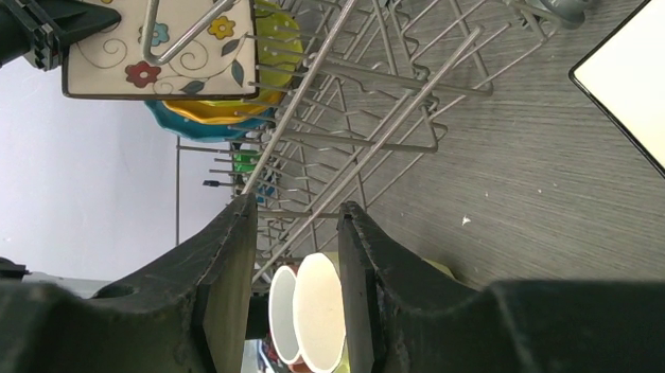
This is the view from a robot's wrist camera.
The Euclidean distance from the gripper fingertips to the flowered square plate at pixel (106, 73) is 16.6in.
